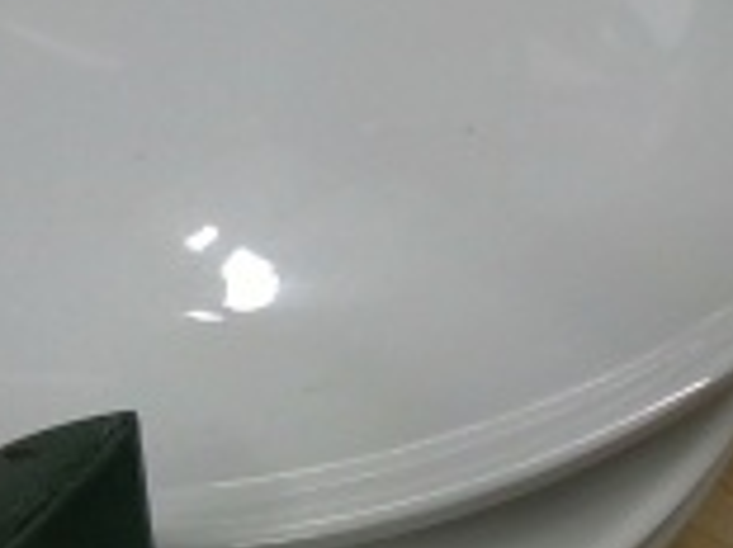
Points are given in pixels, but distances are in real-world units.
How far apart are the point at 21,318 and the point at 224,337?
0.027 m

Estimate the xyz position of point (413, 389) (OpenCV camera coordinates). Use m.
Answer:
(0.006, 0.014, 0.122)

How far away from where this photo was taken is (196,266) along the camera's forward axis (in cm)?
14.9

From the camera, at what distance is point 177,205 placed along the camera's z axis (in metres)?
0.160

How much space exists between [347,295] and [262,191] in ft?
0.093

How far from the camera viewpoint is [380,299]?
0.455 ft

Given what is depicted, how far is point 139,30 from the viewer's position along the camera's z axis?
0.187 m

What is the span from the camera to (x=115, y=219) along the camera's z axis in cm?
15.8

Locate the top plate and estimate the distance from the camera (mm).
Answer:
(234, 125), 172 mm

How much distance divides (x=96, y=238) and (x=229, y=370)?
1.43 inches

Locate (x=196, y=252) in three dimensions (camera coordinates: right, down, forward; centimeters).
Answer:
(-2.3, -0.3, 15.2)

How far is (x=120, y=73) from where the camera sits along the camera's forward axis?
0.181m

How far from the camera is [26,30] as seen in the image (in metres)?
0.188

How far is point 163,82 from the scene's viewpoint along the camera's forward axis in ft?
0.587

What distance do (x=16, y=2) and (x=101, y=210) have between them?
53 mm
